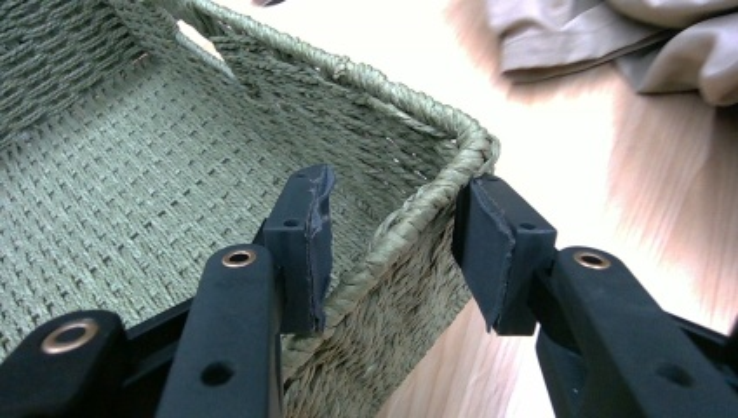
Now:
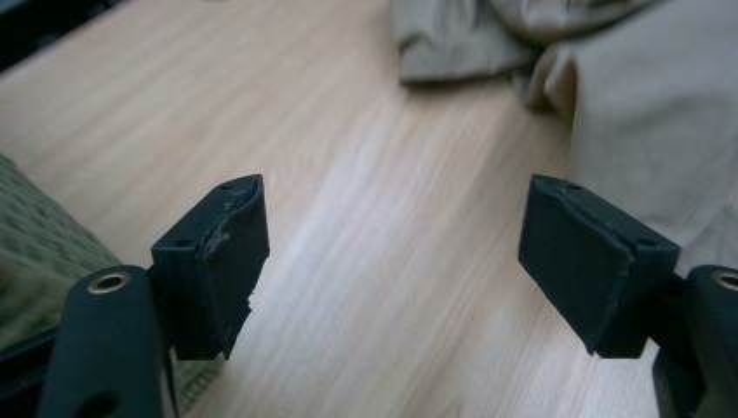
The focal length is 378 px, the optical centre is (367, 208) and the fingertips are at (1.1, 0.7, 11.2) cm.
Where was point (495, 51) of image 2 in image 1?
[602, 36]
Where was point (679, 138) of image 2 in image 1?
out of view
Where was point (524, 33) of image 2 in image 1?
[641, 14]
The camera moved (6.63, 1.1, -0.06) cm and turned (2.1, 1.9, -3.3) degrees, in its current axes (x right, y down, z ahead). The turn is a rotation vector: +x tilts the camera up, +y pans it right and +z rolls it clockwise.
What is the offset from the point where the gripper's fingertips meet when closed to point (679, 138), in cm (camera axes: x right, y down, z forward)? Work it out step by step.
In image 1: out of view, so can't triangulate
Depth by eye: about 17.6 cm
Right of the camera: about 14.7 cm
Down from the camera: about -3.3 cm
From the fingertips = (right, down, depth) - fingertips = (14.7, -3.3, 17.6) - (1.1, 0.7, 11.2) = (13.6, -4.0, 6.4) cm
If I closed now, would that point be between the fingertips? no
